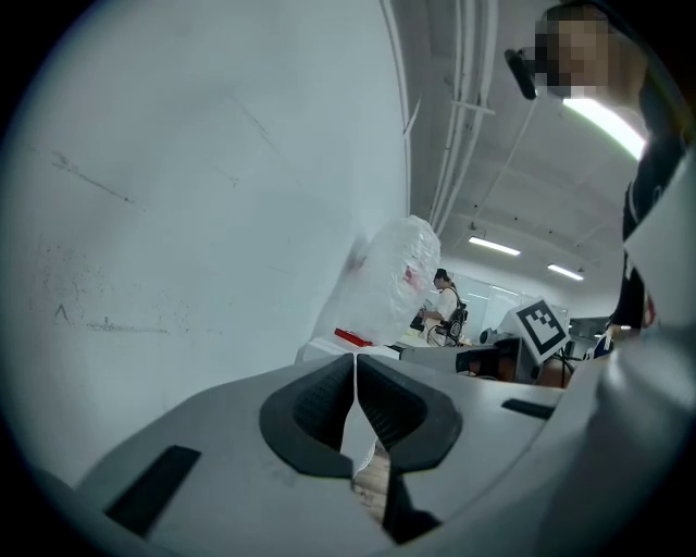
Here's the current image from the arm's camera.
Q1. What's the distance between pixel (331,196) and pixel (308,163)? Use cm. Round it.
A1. Roughly 11 cm.

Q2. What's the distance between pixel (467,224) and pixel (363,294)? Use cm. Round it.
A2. Roughly 350 cm.

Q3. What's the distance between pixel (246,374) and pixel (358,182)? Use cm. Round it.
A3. Roughly 56 cm.

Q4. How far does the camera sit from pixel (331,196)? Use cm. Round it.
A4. 35 cm.

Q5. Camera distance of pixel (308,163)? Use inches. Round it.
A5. Somewhere near 10 in.

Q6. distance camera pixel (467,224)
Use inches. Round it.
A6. 112 in.

